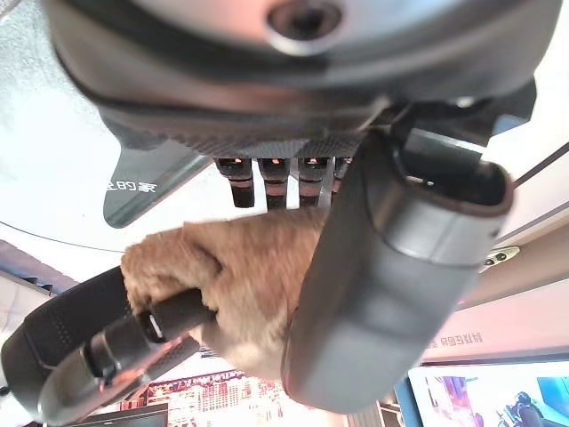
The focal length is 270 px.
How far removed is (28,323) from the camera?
7.36 inches

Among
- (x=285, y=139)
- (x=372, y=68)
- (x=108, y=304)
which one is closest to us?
(x=372, y=68)

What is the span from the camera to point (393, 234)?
0.190 feet

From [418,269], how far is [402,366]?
0.119 ft

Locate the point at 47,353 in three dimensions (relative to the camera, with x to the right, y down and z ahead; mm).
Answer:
(-169, 86, 182)

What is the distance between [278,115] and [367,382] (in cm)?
8.3

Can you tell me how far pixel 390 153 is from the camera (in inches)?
2.27

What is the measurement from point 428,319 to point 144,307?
13.6 cm

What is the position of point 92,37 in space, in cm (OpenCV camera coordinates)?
(-3.4, -3.1, 4.4)

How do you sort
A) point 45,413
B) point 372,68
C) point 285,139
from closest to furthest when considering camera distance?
point 372,68
point 285,139
point 45,413

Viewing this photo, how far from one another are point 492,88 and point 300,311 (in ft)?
0.259

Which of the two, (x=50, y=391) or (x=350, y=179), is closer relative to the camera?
(x=350, y=179)

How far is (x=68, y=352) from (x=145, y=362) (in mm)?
96

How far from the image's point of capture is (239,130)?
0.063 m

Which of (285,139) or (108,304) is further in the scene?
(108,304)

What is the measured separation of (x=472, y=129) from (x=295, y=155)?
50mm

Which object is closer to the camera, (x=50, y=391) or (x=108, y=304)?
(x=50, y=391)

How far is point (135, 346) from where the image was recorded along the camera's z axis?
0.131 m

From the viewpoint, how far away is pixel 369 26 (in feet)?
0.137

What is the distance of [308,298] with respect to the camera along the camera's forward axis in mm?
86

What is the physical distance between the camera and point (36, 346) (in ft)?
0.598

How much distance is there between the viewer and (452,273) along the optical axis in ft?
0.195

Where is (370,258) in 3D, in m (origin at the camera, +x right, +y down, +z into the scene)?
(0.017, 0.008, 0.063)
